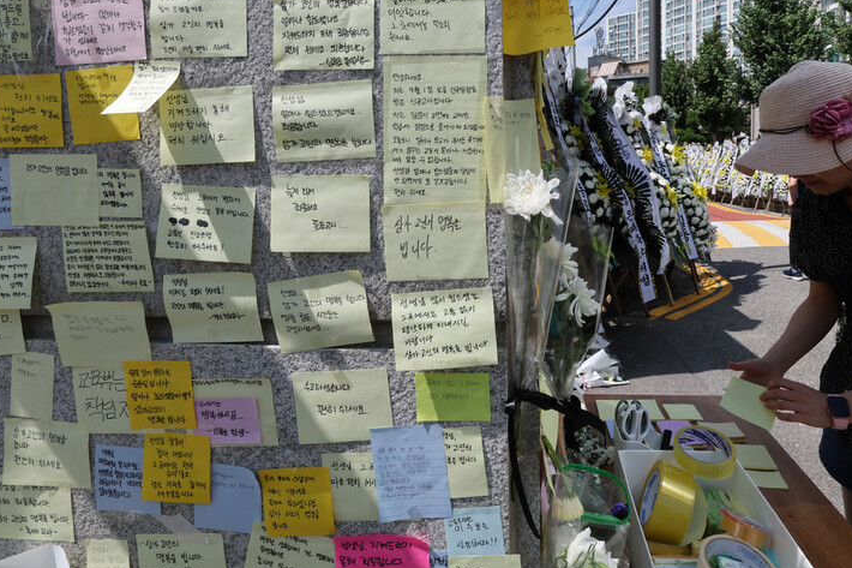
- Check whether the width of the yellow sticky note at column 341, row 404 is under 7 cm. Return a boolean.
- false
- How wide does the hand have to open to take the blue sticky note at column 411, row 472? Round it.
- around 8 cm
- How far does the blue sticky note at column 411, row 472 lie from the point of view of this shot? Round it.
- around 82 cm
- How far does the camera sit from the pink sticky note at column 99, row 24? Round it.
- around 81 cm
